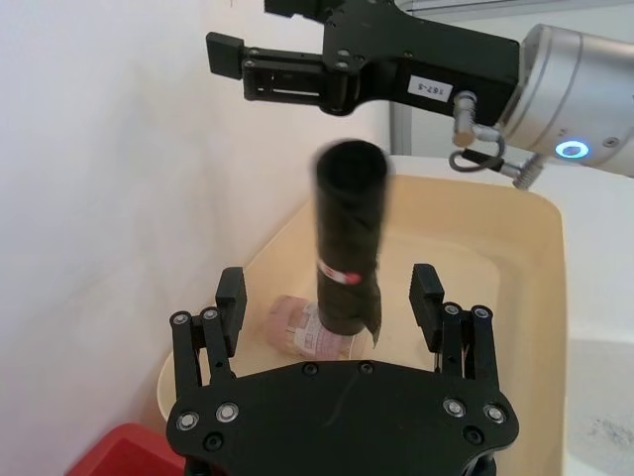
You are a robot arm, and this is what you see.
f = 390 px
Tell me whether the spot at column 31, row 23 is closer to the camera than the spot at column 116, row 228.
Yes.
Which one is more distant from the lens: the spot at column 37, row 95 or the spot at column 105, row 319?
The spot at column 105, row 319.
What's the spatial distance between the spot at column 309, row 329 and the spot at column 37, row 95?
Approx. 24.2 cm.
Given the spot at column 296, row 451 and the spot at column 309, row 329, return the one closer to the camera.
The spot at column 296, row 451.
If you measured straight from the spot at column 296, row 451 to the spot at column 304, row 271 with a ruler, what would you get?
Approx. 35.6 cm.
